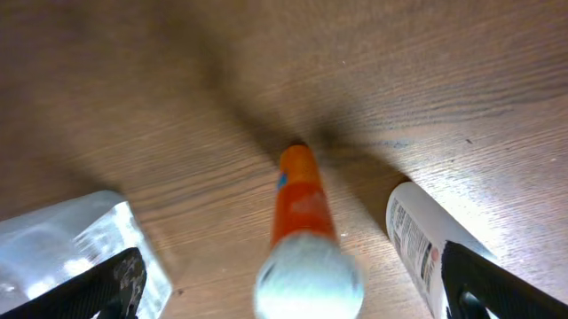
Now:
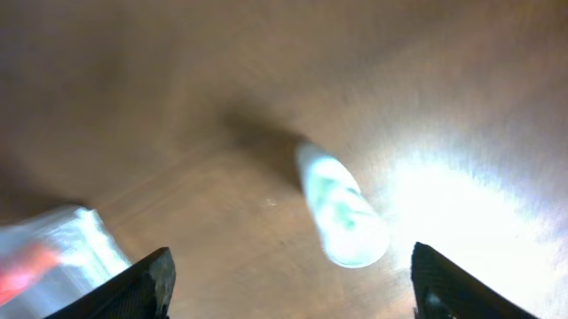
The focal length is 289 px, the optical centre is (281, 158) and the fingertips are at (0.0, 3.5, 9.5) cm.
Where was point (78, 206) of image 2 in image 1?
[111, 193]
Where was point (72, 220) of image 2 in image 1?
[107, 216]
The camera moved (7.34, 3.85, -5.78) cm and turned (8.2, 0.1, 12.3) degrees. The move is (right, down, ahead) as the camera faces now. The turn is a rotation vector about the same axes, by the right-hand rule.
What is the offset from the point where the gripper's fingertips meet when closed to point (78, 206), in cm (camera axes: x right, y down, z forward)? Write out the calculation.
Same point in image 1: (111, 193)
Lens distortion: small
Without the rotation = (111, 193) rotated by (-8.2, -0.1, -12.3) degrees = (120, 273)
Disparity in y = 273 - 206 = 67 px
Pixels from centre = 273 - 158 = 115 px
Depth = (focal length × move down - pixels from centre × move ahead) / disparity = (289 × 3.85 - 115 × (-5.78)) / 67 = (1112.65 - (-664.7)) / 67 = 1777.35 / 67 = 26.5 cm
Right of the camera ≈ -18.8 cm
Down from the camera ≈ 4.5 cm
From the fingertips = (right, down, depth) - fingertips = (-18.8, 4.5, 26.5) - (0.0, 3.5, 9.5) = (-18.8, 1.0, 17.0) cm
Is that point where the fingertips would close? no
